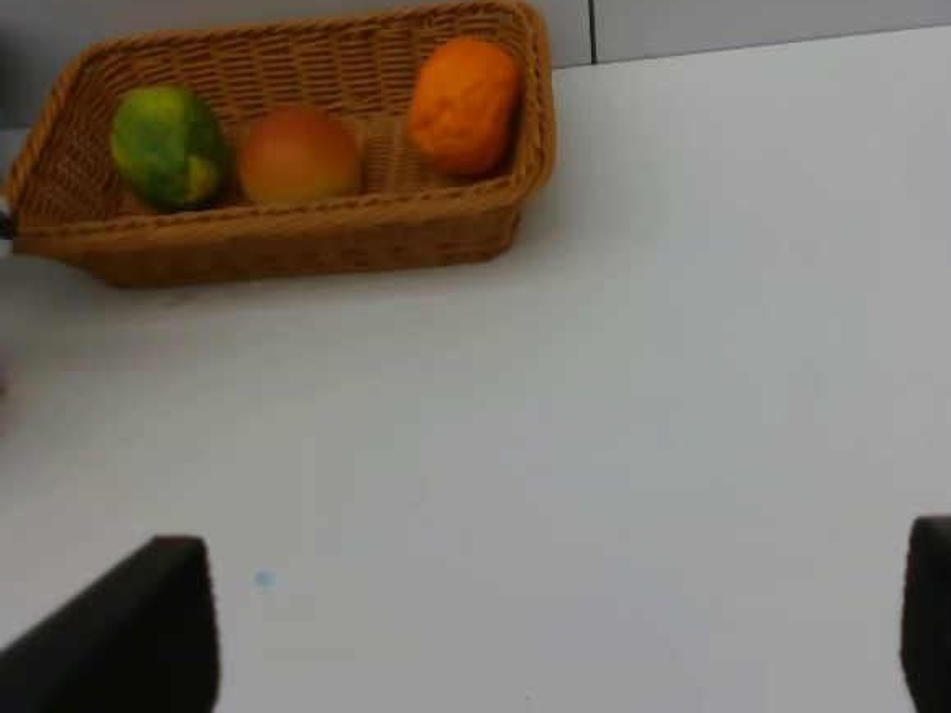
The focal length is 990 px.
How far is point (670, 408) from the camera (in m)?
0.468
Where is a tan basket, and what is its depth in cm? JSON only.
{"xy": [298, 245], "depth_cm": 51.8}
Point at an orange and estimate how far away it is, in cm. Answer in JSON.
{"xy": [464, 105], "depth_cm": 52.8}
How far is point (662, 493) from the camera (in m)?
0.435
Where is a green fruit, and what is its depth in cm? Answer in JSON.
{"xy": [168, 145], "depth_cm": 53.4}
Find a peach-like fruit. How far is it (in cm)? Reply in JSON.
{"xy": [298, 155], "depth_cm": 53.5}
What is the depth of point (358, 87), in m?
0.634
